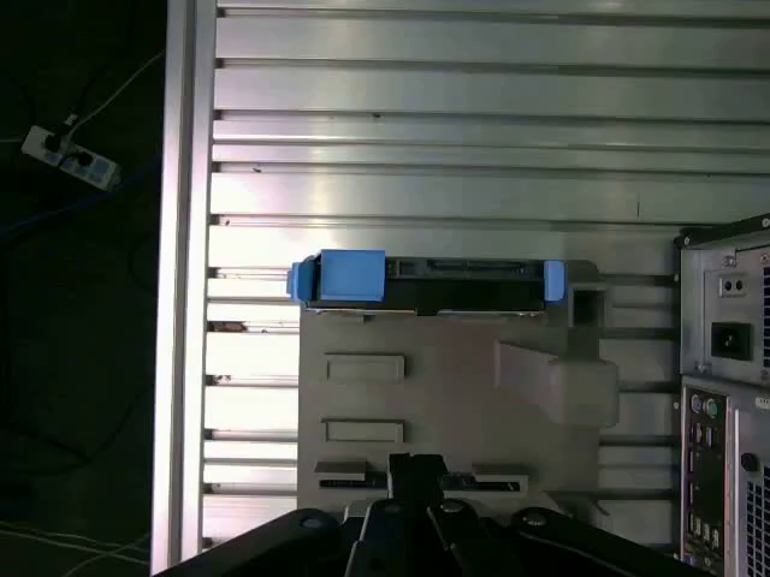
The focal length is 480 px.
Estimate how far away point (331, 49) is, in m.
0.36
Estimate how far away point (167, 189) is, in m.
0.35
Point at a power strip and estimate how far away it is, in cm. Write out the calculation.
Position in the image: (102, 173)
Edges: (27, 137), (118, 180)
Size in pixels = sqrt((118 - 27)^2 + (180 - 137)^2) = 101 px
True size: about 23.5 cm
Distance from the camera = focal length * true size / size in pixels = 480 * 23.5 / 101 = 111.7 cm
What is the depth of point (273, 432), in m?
0.35
